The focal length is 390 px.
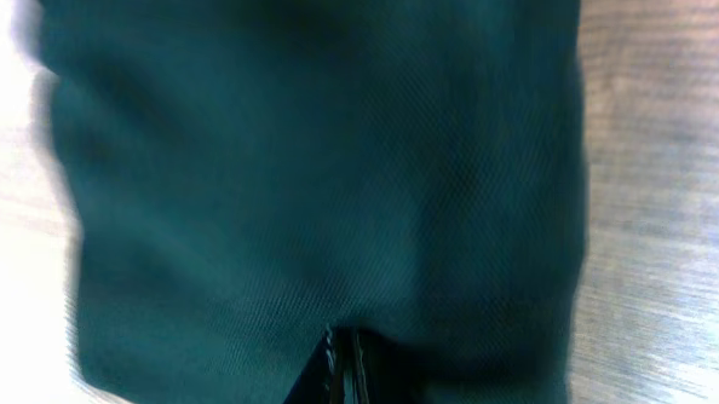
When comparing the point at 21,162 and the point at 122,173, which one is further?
the point at 21,162

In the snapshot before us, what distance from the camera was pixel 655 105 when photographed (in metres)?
0.09

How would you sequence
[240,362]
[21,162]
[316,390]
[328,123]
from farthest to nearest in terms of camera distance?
[21,162]
[240,362]
[328,123]
[316,390]

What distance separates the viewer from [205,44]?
140mm

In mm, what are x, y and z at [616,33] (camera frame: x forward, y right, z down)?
(89, 58, -38)

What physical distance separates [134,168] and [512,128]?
0.499ft

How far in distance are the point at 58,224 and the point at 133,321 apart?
0.13m

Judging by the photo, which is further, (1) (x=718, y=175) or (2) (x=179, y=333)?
(2) (x=179, y=333)

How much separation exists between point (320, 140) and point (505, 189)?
5.6 centimetres

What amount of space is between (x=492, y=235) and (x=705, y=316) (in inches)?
2.01

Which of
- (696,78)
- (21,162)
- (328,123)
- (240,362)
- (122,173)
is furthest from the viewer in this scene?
(21,162)

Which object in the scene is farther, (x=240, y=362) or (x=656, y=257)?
(x=240, y=362)

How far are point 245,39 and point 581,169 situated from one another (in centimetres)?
10.9

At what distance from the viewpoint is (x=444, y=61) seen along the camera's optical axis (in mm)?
101

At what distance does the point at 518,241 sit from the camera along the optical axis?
0.331ft

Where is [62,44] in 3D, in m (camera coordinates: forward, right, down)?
(0.189, -0.145, -0.077)

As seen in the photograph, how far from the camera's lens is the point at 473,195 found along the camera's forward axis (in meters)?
0.10

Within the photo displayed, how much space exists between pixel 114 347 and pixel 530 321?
0.17 metres

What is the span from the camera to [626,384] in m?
0.10

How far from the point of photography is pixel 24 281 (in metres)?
0.30

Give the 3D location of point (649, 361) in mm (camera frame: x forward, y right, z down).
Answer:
(99, 74, 41)

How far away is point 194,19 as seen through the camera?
0.467 ft

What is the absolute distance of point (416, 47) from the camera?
10.4cm
